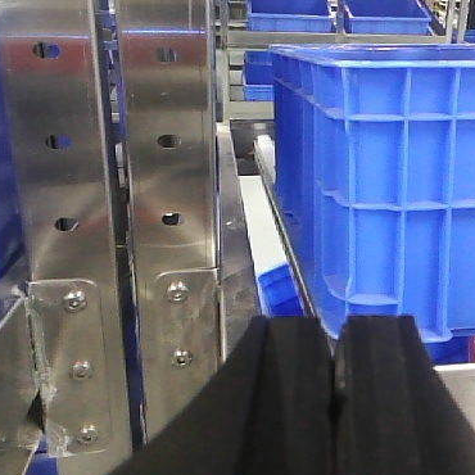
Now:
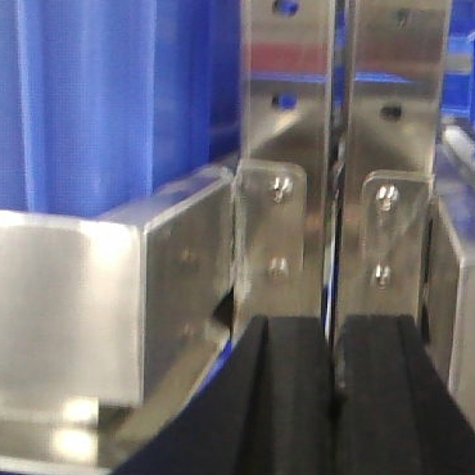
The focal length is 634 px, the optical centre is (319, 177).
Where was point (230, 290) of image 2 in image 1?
[37, 395]
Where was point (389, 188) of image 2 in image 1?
[178, 282]
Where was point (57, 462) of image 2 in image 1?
out of view
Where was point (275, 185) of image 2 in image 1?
[68, 295]
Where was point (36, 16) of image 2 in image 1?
out of view
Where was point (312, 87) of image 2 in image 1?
[94, 209]
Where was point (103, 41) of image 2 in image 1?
out of view
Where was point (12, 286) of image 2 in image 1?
out of view
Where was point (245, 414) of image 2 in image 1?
on the gripper
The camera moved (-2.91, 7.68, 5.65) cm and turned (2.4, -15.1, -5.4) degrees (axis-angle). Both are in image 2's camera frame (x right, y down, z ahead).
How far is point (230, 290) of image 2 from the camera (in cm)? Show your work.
In image 1: (37, 395)
Lens distortion: small
Corrected for the turn = (37, 395) rotated by (-2.4, 15.1, 5.4) degrees = (199, 388)
Shift in y = 388 − 290 = 98 px
Pixels from centre = 388 − 177 = 211 px
Depth = (focal length × move down − pixels from centre × move ahead) / shift = (634 × 7.68 − 211 × 5.65) / 98 = (4869.12 − 1192.15) / 98 = 3676.97 / 98 = 37.5 cm
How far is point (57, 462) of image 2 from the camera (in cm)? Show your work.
In image 1: out of view, so can't triangulate
Depth ≈ 25.9 cm
